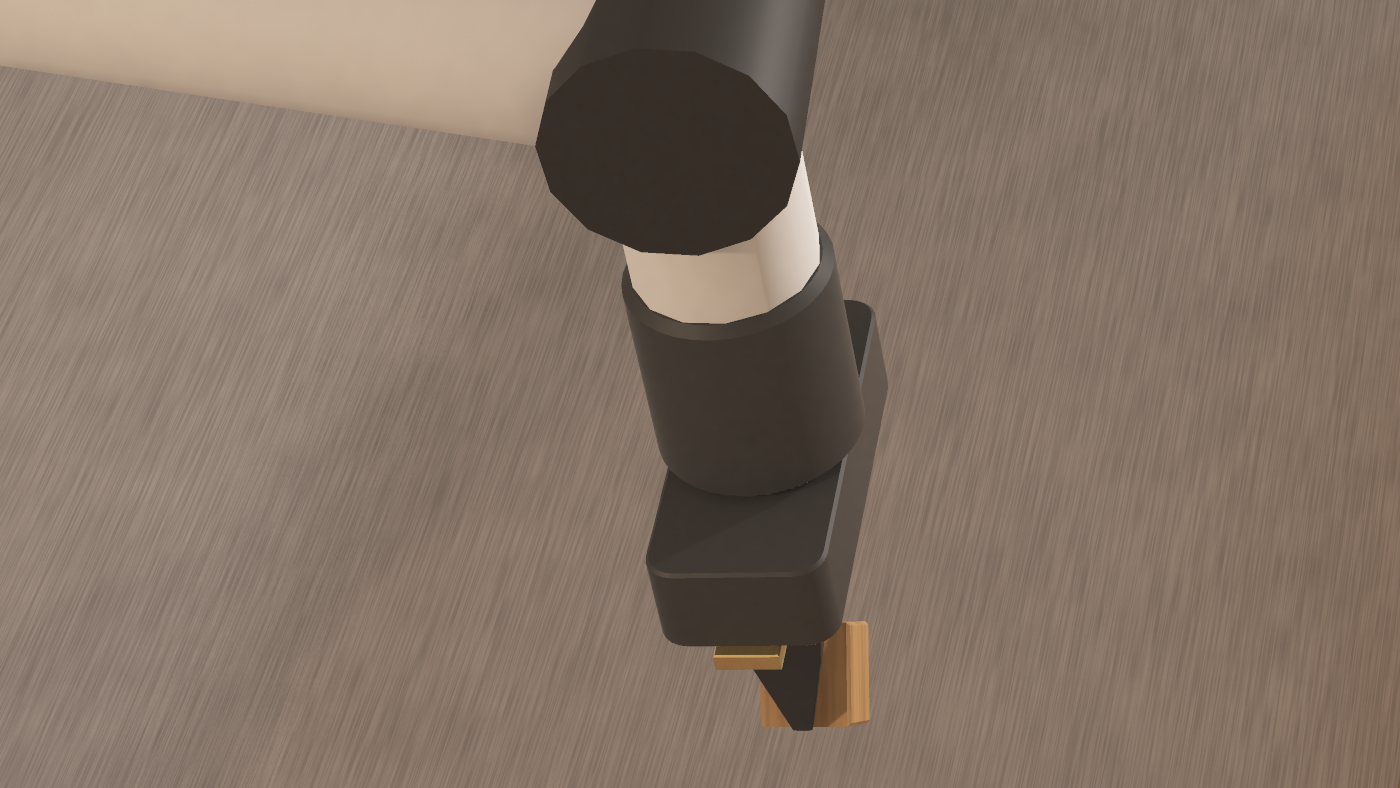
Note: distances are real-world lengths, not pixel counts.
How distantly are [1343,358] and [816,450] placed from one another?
0.592m

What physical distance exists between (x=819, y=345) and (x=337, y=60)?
165mm

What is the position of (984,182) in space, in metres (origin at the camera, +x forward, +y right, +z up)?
(1.913, 0.123, 0.091)

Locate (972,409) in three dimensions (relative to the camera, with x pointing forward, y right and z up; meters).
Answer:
(1.804, 0.111, -0.006)

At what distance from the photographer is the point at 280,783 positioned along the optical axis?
165.1 cm

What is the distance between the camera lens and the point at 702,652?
5.579 feet

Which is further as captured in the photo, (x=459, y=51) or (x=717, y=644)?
(x=717, y=644)

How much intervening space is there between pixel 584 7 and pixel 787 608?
18.9 cm

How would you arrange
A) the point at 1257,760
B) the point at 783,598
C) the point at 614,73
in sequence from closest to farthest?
1. the point at 614,73
2. the point at 783,598
3. the point at 1257,760

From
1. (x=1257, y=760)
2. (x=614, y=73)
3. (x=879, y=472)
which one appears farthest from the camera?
(x=879, y=472)

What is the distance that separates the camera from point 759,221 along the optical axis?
120.7cm

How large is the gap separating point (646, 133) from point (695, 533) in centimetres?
14.3

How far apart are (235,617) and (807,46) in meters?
0.572

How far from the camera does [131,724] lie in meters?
1.674

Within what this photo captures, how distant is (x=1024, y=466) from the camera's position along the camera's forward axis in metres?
1.778

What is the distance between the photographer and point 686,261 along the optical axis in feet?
4.053

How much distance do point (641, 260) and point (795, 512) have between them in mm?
91

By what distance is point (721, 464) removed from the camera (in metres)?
1.280

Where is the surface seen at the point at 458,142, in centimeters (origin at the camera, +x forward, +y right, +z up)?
(193.6, -10.5, 11.0)

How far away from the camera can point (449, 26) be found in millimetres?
1198

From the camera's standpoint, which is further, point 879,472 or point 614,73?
point 879,472

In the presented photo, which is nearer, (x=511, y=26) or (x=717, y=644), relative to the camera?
(x=511, y=26)

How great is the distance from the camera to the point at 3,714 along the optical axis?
1.678 metres
